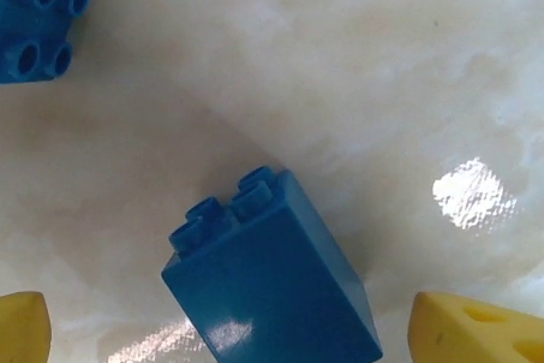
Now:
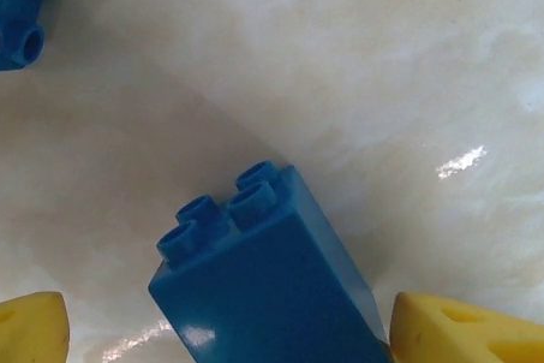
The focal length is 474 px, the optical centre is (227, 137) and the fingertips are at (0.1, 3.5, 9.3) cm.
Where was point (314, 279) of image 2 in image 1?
[305, 266]
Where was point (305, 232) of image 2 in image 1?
[297, 225]
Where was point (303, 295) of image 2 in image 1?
[296, 281]
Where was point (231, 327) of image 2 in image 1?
[235, 310]
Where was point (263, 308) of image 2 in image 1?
[263, 293]
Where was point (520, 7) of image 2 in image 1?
[489, 33]
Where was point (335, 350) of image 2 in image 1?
[326, 331]
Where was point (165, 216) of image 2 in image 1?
[176, 214]
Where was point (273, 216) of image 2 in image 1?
[268, 210]
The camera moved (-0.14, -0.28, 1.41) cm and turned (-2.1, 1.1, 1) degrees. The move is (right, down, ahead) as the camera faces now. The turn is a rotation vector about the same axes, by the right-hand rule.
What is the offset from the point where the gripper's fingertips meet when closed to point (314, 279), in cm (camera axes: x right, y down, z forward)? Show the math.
Same point in image 1: (305, 266)
Lens distortion: small
Without the rotation = (305, 266) rotated by (2.1, -1.1, -1) degrees = (297, 246)
Disparity in y = 246 - 279 = -33 px
Pixels from centre = 246 - 137 = 109 px
Depth = (focal length · move down - pixels from centre · move ahead) / disparity = (474 · (-0.28) - 109 · 1.41) / (-33) = (-132.72 - 153.69) / (-33) = -286.41 / (-33) = 8.7 cm
Right of the camera = (x - centre x) · depth / focal length = (314 - 227) · 8.7 / 474 = 1.6 cm
Down from the camera = (y - centre y) · depth / focal length = (279 - 137) · 8.7 / 474 = 2.6 cm
From the fingertips = (right, down, depth) - fingertips = (1.6, 2.6, 8.7) - (0.1, 3.5, 9.3) = (1.5, -0.9, -0.6) cm
Would closing now pinch that exact spot? maybe
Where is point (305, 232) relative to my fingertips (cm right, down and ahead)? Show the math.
Same point in image 1: (297, 225)
Lens distortion: small
Without the rotation = (297, 225) rotated by (2.1, -1.1, -1) degrees = (289, 206)
Disparity in y = 206 - 232 = -26 px
Pixels from centre = 206 - 137 = 69 px
Depth = (focal length · move down - pixels from centre · move ahead) / disparity = (474 · (-0.28) - 69 · 1.41) / (-26) = (-132.72 - 97.29) / (-26) = -230.01 / (-26) = 8.8 cm
Right of the camera = (x - centre x) · depth / focal length = (305 - 227) · 8.8 / 474 = 1.4 cm
Down from the camera = (y - centre y) · depth / focal length = (232 - 137) · 8.8 / 474 = 1.8 cm
From the fingertips = (right, down, depth) - fingertips = (1.4, 1.8, 8.8) - (0.1, 3.5, 9.3) = (1.3, -1.7, -0.5) cm
Would closing now pinch that exact spot? maybe
